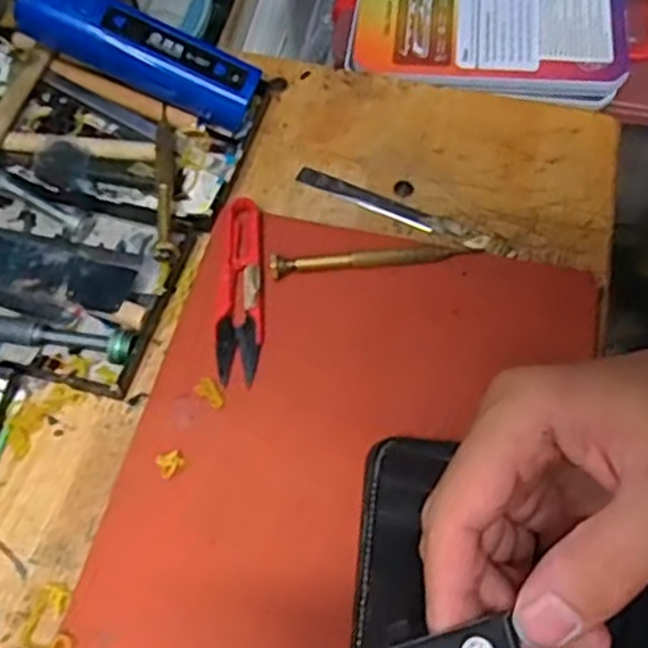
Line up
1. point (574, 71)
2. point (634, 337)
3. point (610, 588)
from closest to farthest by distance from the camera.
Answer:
point (610, 588), point (574, 71), point (634, 337)

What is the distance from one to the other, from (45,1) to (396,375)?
26.5cm

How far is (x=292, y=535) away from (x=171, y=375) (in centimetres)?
9.5

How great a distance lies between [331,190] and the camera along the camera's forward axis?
443mm

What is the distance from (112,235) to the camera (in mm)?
431

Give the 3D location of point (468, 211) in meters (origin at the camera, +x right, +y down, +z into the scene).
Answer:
(0.080, -0.062, 0.434)

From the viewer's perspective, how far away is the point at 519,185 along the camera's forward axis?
0.444 m

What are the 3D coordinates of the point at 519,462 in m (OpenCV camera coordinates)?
(0.060, 0.042, 0.245)

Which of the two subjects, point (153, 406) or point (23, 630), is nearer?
point (23, 630)

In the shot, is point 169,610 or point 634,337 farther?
point 634,337

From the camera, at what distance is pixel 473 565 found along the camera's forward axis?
241 mm

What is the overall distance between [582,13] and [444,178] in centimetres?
16.8

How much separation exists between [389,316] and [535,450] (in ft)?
0.538

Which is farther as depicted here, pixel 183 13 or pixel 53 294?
pixel 183 13

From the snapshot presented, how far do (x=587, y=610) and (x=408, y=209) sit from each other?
255 mm

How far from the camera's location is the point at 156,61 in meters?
0.429

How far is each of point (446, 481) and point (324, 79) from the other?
0.309 metres

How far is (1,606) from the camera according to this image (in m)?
0.351

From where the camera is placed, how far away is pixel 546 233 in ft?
1.395

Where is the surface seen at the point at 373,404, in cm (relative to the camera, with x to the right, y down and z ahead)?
(2.4, 3.8, 38.2)

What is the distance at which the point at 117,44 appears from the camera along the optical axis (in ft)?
1.393

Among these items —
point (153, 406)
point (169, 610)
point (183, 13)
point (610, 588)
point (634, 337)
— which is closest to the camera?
point (610, 588)

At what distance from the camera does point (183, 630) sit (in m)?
0.337
